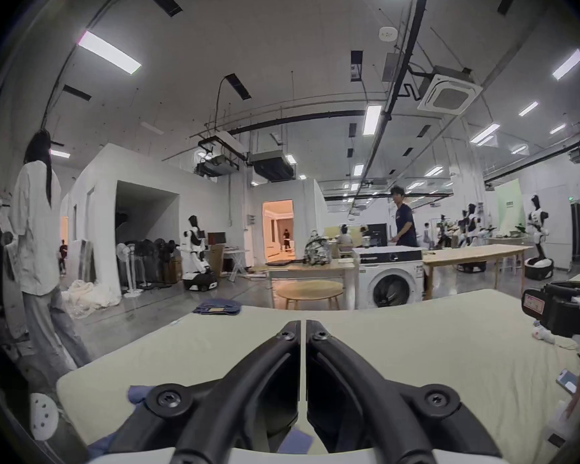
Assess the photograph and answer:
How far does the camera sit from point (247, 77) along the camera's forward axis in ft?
12.889

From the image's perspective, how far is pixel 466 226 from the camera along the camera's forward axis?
3155 millimetres

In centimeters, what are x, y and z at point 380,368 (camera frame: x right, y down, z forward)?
(28.7, 44.0, 46.0)

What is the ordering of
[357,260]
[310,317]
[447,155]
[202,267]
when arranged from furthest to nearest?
[447,155] → [202,267] → [357,260] → [310,317]

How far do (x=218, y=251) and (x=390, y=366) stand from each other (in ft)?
16.685

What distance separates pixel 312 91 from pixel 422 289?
5.689 metres

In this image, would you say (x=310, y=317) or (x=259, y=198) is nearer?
(x=310, y=317)

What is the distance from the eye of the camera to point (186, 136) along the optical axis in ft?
20.604

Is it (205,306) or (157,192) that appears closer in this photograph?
(205,306)

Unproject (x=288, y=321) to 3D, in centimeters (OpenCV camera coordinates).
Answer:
(-1.4, 47.0, 92.8)

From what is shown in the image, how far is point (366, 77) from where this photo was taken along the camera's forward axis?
381.8cm

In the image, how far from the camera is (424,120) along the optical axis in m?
5.243

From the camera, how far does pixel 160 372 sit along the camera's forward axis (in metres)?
0.426

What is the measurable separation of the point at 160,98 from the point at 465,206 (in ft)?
34.006

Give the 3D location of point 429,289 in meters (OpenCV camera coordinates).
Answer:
(1.272, 0.519, 1.377)

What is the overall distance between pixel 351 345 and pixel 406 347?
0.220m

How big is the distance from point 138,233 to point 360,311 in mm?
6911

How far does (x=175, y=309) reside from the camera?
243.3cm

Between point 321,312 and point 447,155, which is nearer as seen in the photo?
point 321,312

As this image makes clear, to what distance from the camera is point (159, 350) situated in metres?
0.556

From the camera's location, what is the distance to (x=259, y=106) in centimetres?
527.3

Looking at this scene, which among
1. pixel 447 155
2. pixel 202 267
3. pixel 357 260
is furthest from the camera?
pixel 447 155

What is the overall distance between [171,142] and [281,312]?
817.0 cm
